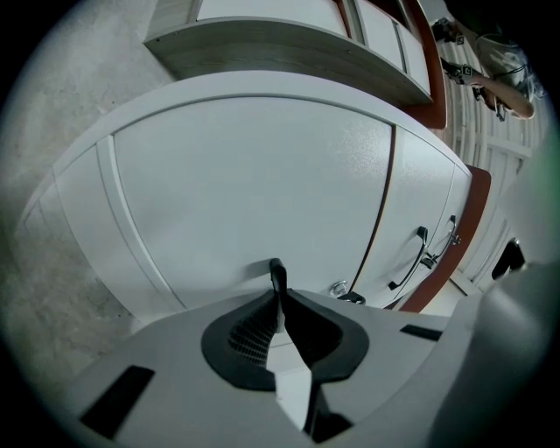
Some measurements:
What's the range from the camera to the spot at column 323, row 268? (Unit: cm) Answer: Somewhere near 10.4 cm.
From this vantage point, how far off is the spot at column 240, row 175? (Unit: cm) Answer: 6.2 cm from the camera.
Depth of the spot at column 251, row 237 from the viewer? (Unit: cm) Answer: That's 7.8 cm.
